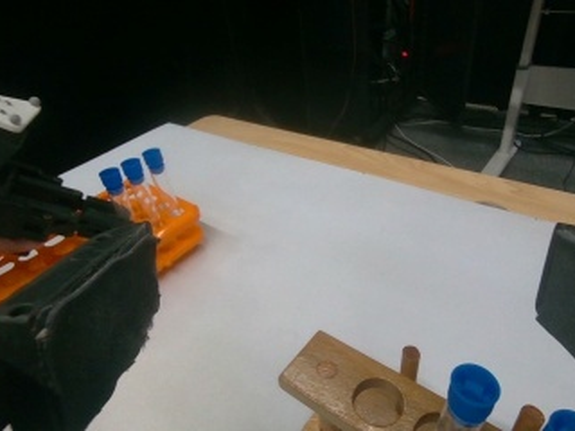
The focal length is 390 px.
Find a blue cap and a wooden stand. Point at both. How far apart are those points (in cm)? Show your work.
Blue cap: pixel (475, 387), depth ~ 13.5 cm
Wooden stand: pixel (362, 395), depth ~ 18.3 cm
Gap in the image plane ~ 4.1 cm
Depth gap = 18.3 - 13.5 = 4.8 cm
Total distance = sqrt(gap in the image plane**2 + depth gap**2) = sqrt(4.1**2 + 4.8**2) = 6.3 cm
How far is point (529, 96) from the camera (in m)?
1.537
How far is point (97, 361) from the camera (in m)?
0.067
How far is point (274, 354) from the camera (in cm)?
29.8
